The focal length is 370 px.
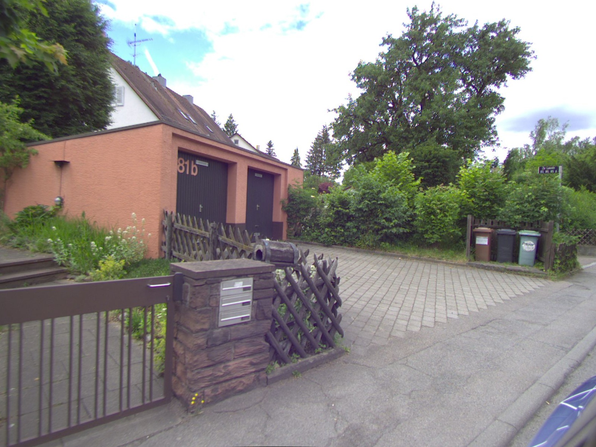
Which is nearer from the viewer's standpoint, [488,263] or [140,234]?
[140,234]

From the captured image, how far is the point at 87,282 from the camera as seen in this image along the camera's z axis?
20.2ft

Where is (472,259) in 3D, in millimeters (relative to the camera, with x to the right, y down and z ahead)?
(4741, 944, 10393)

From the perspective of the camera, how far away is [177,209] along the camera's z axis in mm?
7318

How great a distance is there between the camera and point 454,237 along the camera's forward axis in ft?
39.7

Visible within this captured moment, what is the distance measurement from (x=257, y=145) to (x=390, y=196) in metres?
48.8

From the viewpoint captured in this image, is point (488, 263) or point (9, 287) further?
point (488, 263)

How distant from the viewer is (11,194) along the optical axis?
8344 mm

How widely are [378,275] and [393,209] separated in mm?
3816

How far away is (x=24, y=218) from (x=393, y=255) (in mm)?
9167

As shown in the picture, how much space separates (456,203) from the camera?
11.2m

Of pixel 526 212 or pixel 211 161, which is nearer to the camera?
pixel 211 161

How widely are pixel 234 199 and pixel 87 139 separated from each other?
363 cm

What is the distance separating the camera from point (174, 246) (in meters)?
6.52

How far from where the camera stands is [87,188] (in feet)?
24.4

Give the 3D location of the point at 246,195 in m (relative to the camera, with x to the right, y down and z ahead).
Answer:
(-1.46, -0.78, 10.41)

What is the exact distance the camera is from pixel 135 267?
6052 millimetres

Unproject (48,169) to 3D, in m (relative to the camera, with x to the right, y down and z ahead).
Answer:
(-5.53, -1.14, 7.86)

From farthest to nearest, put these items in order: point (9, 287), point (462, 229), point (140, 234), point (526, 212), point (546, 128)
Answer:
point (546, 128) → point (462, 229) → point (526, 212) → point (140, 234) → point (9, 287)

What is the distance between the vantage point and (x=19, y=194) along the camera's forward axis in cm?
822

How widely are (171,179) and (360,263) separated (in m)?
4.78

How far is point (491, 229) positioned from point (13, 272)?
11079 mm

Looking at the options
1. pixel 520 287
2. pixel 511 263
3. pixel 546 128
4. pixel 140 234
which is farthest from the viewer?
pixel 546 128
